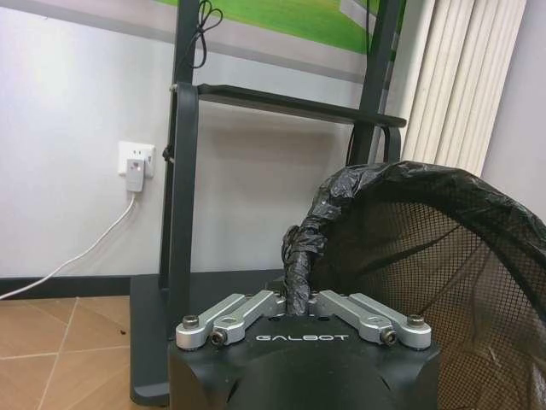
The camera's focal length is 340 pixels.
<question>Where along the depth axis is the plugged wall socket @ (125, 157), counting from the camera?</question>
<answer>Depth: 87 cm.</answer>
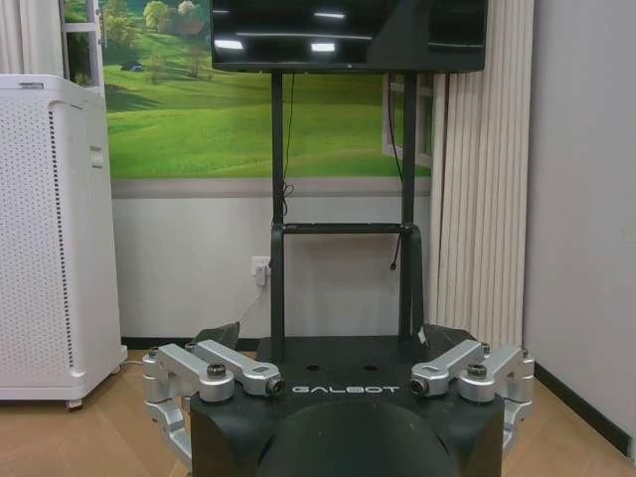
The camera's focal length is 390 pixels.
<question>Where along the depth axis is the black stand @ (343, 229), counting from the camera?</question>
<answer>Depth: 142 cm.</answer>
